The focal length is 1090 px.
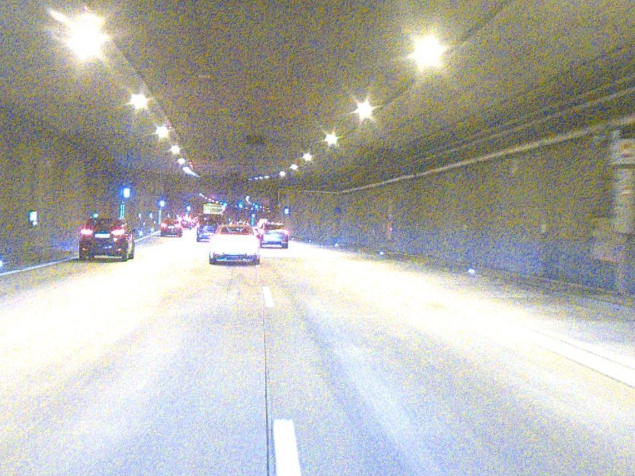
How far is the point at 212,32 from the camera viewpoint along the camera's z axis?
21463 millimetres

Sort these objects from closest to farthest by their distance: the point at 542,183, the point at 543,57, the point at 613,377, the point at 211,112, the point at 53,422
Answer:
the point at 53,422
the point at 613,377
the point at 543,57
the point at 542,183
the point at 211,112

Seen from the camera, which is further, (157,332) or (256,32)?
(256,32)

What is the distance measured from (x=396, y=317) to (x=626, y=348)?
4.88 meters

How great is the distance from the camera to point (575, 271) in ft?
86.3

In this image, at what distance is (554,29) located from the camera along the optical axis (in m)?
19.6

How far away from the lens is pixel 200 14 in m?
19.8

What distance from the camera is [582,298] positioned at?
22.3m

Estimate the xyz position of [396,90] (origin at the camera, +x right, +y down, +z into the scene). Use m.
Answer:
(2.15, -3.82, 29.69)

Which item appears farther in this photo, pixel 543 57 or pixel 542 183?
pixel 542 183

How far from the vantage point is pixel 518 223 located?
31906 mm

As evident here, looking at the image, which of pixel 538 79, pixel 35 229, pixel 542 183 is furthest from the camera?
pixel 35 229

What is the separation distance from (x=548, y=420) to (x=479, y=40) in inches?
525

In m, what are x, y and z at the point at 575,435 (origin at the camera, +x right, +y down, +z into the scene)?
(1.87, 1.37, 7.91)

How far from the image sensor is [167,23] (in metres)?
20.7

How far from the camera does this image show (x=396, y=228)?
2183 inches

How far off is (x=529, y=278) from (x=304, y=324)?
1242 cm

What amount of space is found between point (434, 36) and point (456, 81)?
6741 millimetres

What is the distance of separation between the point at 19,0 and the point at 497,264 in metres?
19.2

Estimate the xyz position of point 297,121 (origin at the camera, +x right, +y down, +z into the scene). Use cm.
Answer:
(-73, -405, 3962)

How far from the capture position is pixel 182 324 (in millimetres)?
16364

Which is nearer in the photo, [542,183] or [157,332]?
[157,332]

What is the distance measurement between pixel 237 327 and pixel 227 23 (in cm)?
695
